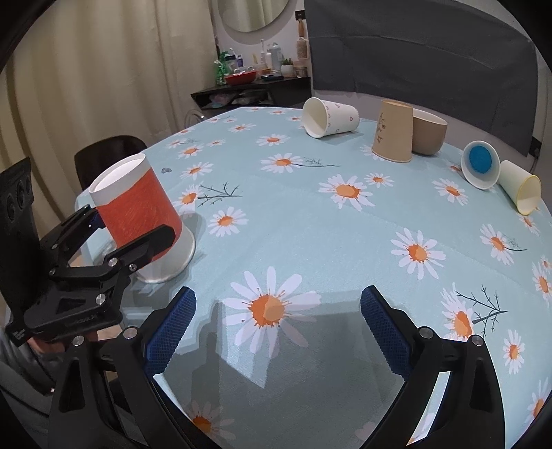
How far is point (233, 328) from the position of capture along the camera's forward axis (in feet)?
0.412

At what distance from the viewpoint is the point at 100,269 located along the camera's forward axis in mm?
92

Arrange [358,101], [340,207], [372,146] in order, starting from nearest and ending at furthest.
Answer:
[340,207], [372,146], [358,101]

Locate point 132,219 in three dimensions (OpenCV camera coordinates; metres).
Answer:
(-0.098, -0.007, 0.121)

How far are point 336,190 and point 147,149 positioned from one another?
481 mm

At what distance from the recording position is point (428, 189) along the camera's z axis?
216mm

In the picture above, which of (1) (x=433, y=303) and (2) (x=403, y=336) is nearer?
(2) (x=403, y=336)

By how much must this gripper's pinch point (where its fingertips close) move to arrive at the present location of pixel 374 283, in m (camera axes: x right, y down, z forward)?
(0.071, 0.002, 0.010)

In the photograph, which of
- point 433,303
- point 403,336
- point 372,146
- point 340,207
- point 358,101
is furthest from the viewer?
point 358,101

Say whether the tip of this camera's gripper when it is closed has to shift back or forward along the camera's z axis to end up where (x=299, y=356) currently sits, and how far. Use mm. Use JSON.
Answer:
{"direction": "back", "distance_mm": 21}

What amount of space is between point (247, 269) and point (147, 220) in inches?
3.29

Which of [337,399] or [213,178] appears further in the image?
[213,178]

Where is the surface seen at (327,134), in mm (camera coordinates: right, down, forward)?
(90, -164, 333)

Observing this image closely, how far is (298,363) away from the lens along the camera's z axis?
106 millimetres

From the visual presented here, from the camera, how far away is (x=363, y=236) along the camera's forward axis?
173 millimetres

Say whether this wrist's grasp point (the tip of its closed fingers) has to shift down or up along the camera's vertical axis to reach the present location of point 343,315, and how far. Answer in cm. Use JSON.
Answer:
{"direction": "down", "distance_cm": 1.9}

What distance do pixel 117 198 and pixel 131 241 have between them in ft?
0.098

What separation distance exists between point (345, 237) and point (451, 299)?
107 mm

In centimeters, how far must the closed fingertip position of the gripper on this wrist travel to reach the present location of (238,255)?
5.4

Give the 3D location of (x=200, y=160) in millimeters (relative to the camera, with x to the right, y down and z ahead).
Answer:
(-125, -115, 325)

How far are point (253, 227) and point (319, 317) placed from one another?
102mm

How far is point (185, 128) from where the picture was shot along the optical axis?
1113 mm

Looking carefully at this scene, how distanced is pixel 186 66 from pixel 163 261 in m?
1.366

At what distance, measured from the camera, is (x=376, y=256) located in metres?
0.156

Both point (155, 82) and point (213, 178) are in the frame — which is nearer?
point (213, 178)

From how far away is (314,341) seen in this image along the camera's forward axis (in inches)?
4.52

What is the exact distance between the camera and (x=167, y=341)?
7.4 cm
